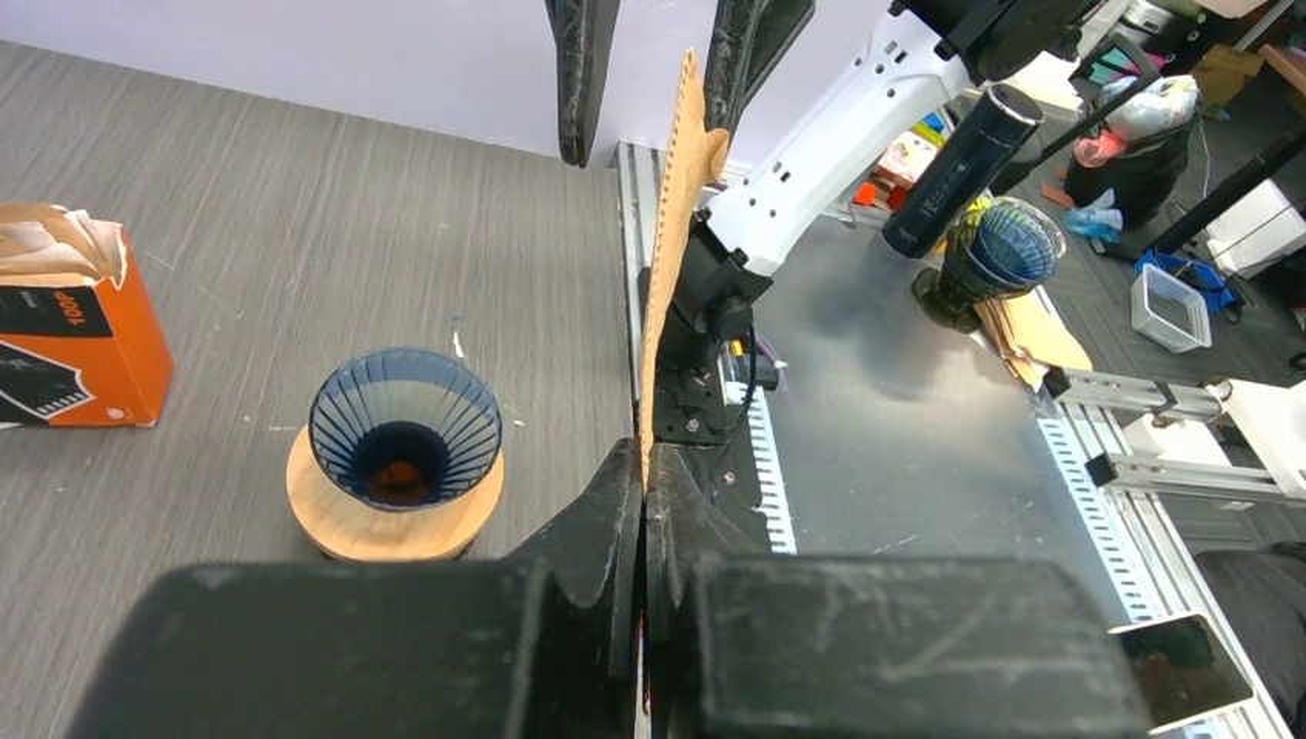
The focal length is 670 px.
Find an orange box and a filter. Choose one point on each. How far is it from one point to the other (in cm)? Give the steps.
Orange box: pixel (83, 347), depth ≈ 38.3 cm
Filter: pixel (405, 424), depth ≈ 39.9 cm
Gap in the image plane ≈ 18.8 cm
Depth gap = 39.9 − 38.3 = 1.6 cm
Straight-line distance = √(gap in the image plane² + depth gap²) = √(18.8² + 1.6²) = 18.9 cm
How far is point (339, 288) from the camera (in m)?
0.563
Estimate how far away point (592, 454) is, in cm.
54.4
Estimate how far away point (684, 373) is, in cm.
60.5
